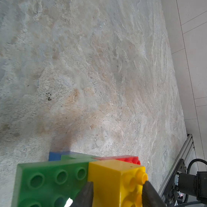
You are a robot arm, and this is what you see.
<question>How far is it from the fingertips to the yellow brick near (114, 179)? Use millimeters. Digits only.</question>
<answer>15</answer>
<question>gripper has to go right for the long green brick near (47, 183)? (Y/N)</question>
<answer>N</answer>
